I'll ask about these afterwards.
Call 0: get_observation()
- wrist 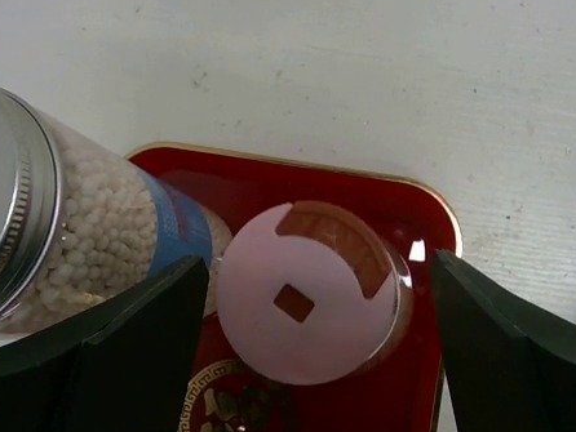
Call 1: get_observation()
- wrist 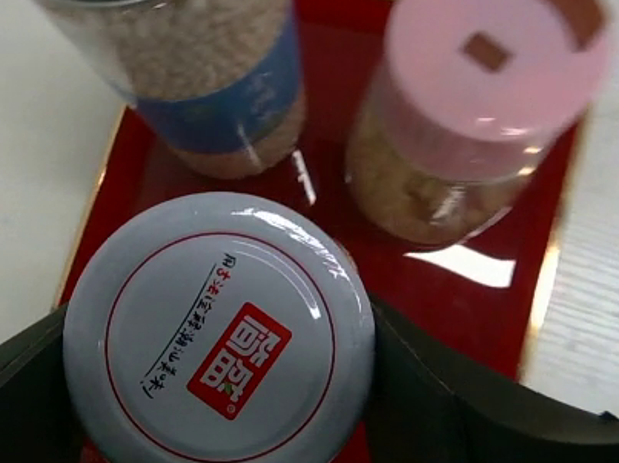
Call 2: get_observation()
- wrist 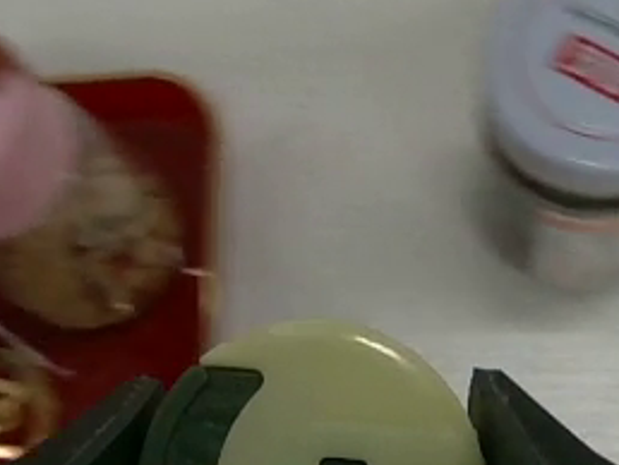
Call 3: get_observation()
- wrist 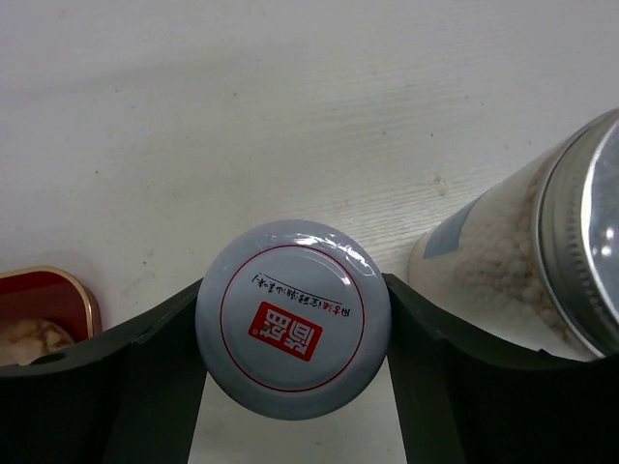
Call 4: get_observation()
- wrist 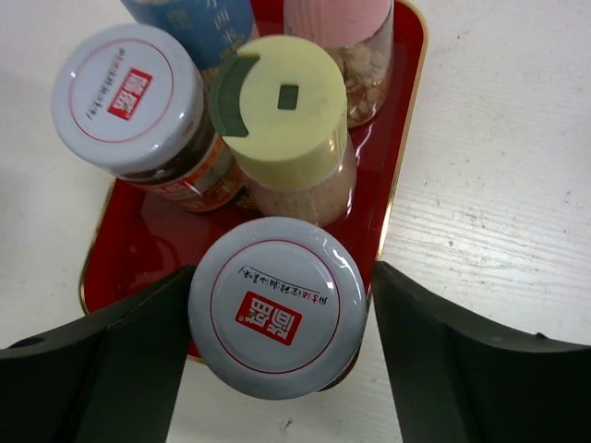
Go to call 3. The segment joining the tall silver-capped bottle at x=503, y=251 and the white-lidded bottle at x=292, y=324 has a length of 6.1 centimeters.
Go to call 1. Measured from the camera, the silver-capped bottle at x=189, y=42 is 12.6 centimeters away.
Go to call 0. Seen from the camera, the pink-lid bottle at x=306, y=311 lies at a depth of 12.8 centimeters.
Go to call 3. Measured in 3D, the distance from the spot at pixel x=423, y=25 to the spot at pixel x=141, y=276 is 22.7 centimeters.
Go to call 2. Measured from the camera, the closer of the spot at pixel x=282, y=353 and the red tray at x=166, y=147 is the spot at pixel x=282, y=353.
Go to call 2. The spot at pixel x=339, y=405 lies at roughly 12.4 centimeters from the camera.
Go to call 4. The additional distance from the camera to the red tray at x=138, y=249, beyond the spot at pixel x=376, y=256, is 3.1 centimeters.
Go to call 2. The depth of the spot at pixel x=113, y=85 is 33.2 centimeters.
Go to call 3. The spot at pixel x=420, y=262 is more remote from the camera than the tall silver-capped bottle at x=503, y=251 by 8.4 centimeters.
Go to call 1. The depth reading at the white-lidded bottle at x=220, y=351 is 11.5 centimeters.
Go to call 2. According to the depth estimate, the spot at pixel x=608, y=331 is 29.3 centimeters from the camera.
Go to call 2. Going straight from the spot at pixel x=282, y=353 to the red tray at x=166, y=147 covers 22.2 centimeters.
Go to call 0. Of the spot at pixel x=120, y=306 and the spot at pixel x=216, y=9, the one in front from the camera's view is the spot at pixel x=120, y=306.
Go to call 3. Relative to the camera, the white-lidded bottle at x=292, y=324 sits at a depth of 11.4 centimeters.
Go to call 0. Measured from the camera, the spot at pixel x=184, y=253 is 17.7 centimeters away.
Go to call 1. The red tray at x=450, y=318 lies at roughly 23.1 centimeters from the camera.
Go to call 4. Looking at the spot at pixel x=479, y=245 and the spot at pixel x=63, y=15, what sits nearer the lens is the spot at pixel x=479, y=245.
